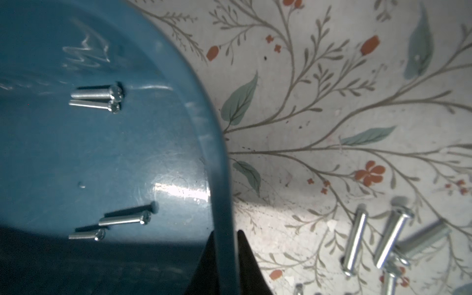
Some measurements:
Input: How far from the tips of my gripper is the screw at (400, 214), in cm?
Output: 10.3
